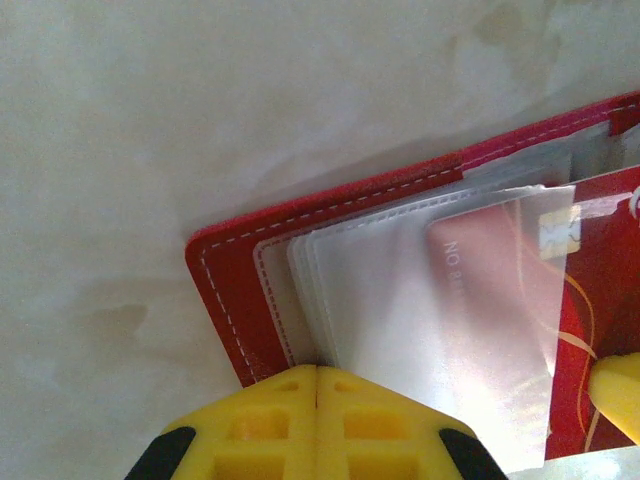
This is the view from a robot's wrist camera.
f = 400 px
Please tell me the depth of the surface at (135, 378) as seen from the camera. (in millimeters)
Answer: Roughly 85 millimeters.
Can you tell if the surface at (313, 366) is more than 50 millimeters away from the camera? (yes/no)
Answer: Yes.
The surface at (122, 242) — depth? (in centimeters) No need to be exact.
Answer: Its depth is about 7 centimeters.
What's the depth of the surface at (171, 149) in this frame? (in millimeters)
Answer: 70 millimeters from the camera.
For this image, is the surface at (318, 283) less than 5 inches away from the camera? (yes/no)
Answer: Yes.
